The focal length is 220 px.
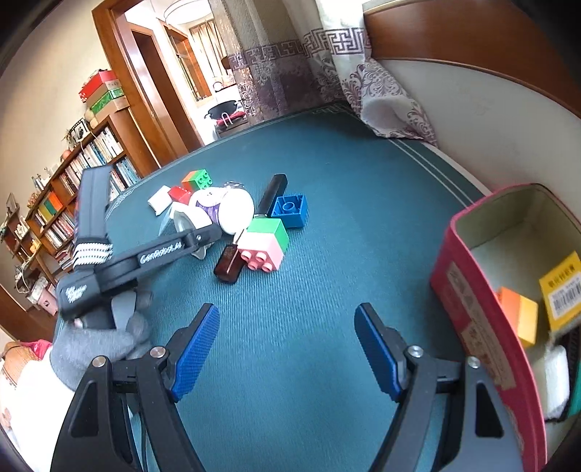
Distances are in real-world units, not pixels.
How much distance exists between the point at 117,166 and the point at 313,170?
59.12 inches

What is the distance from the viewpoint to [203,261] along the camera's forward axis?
0.822 ft

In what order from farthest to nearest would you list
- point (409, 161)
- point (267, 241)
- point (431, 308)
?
point (409, 161), point (267, 241), point (431, 308)

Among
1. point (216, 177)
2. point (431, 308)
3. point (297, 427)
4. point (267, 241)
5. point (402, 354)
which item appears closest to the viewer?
point (402, 354)

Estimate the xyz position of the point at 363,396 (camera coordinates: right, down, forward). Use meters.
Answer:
(0.052, 0.100, 0.120)

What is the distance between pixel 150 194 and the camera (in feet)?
1.50

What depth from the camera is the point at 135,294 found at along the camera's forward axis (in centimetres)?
16.9

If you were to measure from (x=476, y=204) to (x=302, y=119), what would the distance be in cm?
45.1

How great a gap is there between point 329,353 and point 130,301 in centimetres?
17.5

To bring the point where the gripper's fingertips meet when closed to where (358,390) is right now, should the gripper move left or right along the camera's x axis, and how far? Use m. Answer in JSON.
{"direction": "right", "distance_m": 0.047}

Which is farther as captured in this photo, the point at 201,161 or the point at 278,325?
the point at 201,161

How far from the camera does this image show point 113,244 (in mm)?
365

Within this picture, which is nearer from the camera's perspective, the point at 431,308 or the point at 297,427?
the point at 297,427

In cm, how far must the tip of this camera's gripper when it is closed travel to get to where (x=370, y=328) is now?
5.4

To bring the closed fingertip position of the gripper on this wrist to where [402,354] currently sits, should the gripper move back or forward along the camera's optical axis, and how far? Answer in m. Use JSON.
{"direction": "back", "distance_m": 0.060}

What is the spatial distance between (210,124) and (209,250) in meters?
3.31

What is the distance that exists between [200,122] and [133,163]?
195.3 centimetres

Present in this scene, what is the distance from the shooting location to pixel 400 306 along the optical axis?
0.15 m

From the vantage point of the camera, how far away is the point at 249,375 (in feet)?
0.50

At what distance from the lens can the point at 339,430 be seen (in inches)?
4.24

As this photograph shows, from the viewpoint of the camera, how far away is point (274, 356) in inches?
6.20

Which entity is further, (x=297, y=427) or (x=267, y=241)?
(x=267, y=241)

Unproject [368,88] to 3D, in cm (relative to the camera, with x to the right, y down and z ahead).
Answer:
(13.5, -26.6, 28.3)

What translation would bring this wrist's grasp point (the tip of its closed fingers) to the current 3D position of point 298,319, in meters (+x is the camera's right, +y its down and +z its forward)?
(0.008, 0.021, 0.044)

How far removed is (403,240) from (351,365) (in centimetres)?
12.1

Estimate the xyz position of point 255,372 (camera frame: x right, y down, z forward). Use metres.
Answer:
(-0.024, 0.096, 0.152)

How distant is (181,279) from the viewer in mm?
243
